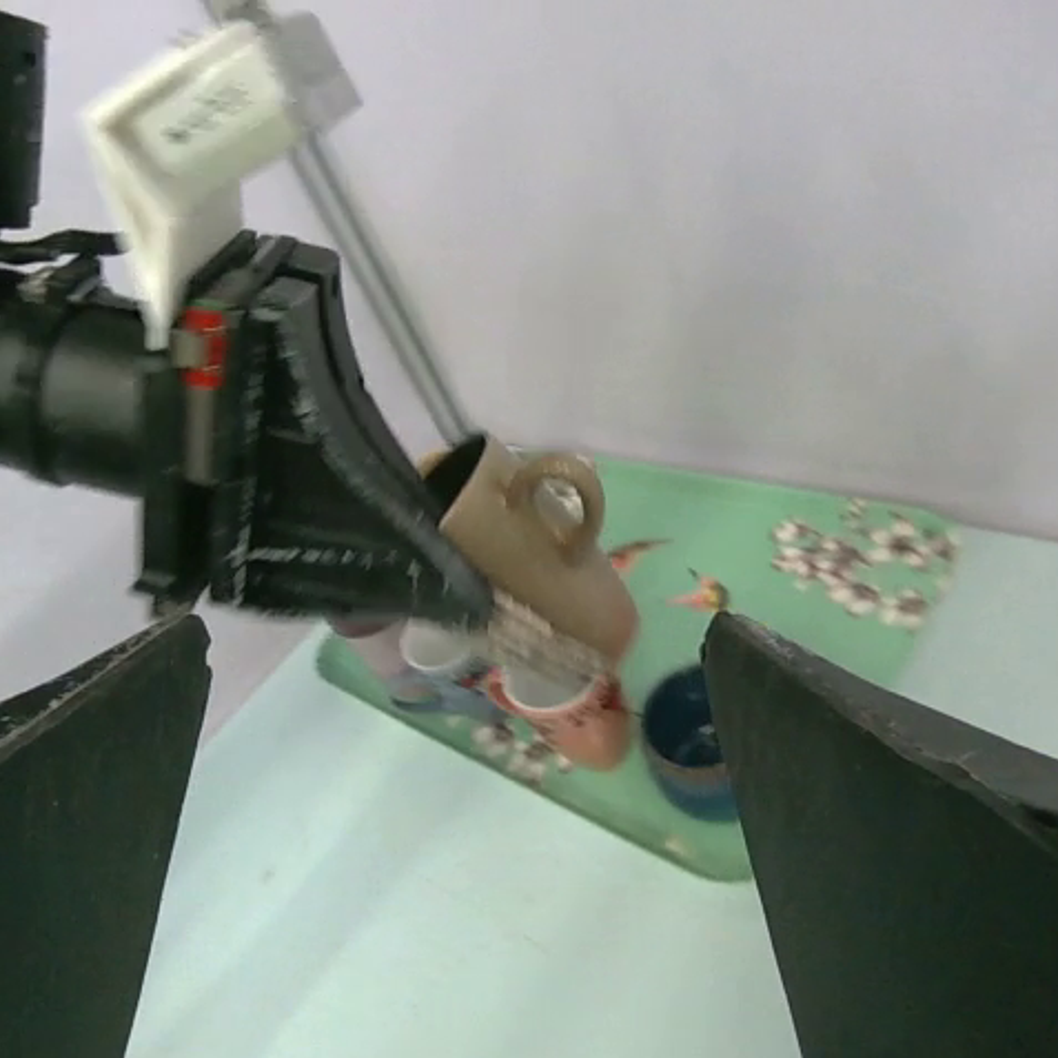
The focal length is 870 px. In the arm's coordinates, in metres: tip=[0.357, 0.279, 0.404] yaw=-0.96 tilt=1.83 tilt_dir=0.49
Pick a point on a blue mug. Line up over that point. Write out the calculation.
Blue mug: pixel (677, 721)
Where the gripper would land: below the image
Error right in the image ≈ -0.002 m
Error up in the image ≈ 0.261 m
Image right, in the arm's axes = (cos(yaw), sin(yaw)) = (cos(-0.96), sin(-0.96)) = (0.574, -0.819)
Image up, in the arm's axes = (-sin(yaw), cos(yaw)) = (0.819, 0.574)
Move = error right × image right + error up × image up = -0.002 × (0.574, -0.819) + 0.261 × (0.819, 0.574) = (0.213, 0.151) m
New position = tip + move = (0.357, 0.279) + (0.213, 0.151) = (0.570, 0.430) m
Distance to move = √(0.213² + 0.151²) = 0.261 m
Lined up before the move (within 0.02 m)? 0.261 ≥ 0.02, so no
